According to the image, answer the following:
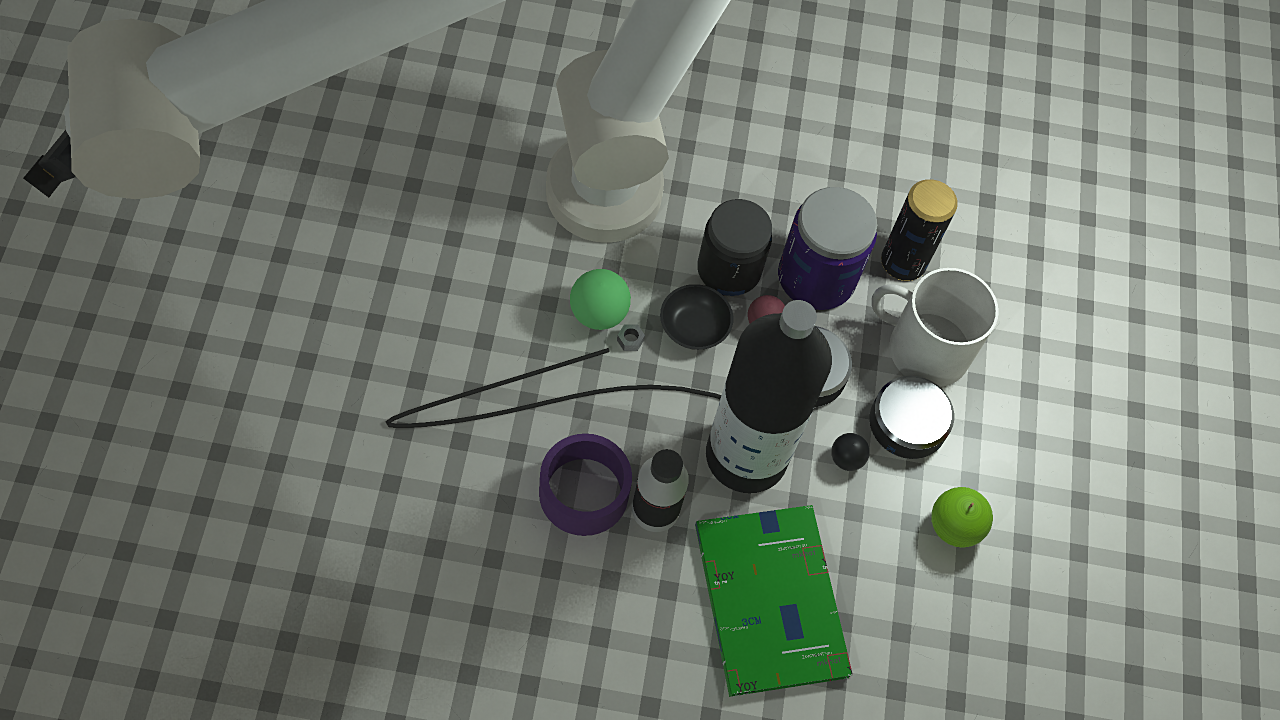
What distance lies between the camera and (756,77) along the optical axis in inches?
69.91

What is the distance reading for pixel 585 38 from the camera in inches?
70.12

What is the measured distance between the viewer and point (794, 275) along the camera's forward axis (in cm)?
160.0

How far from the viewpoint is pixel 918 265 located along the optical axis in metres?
1.63

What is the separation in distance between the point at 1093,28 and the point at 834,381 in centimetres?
63.8

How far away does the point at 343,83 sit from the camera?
5.654 ft

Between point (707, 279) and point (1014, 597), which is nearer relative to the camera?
point (1014, 597)

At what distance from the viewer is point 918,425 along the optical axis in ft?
5.08

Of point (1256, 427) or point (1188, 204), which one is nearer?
point (1256, 427)

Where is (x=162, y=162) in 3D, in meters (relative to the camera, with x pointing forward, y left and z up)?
(1.205, 0.389, 0.161)

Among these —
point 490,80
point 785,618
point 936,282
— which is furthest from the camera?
point 490,80

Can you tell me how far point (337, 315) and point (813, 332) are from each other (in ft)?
1.83

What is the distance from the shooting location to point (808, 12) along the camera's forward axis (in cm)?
182.7

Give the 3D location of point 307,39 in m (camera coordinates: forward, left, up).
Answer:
(1.189, 0.267, 0.258)

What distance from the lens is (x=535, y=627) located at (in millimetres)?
1455

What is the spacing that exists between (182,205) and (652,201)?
51.9 centimetres

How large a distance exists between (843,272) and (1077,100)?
456 millimetres
